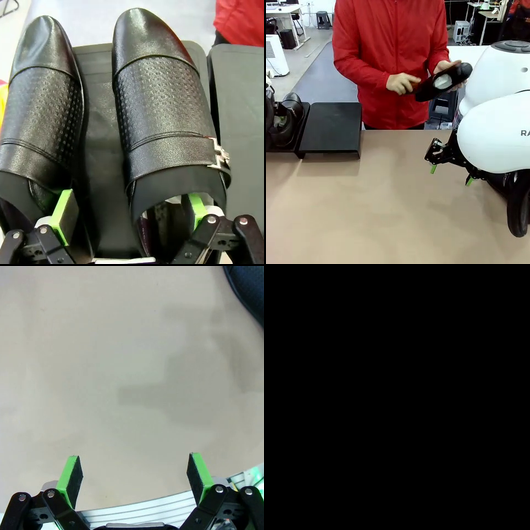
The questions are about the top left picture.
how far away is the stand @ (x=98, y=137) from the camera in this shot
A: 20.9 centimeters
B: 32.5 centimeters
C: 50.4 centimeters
A
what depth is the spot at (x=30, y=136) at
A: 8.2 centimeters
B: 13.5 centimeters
B
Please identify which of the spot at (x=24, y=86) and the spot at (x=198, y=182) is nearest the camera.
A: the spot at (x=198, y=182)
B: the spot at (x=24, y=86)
A
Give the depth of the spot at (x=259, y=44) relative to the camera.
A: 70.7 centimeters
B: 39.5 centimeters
B
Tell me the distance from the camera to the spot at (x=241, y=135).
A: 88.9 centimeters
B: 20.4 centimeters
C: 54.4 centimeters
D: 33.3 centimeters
B
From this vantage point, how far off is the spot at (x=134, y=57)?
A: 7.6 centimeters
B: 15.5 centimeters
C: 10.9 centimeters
B
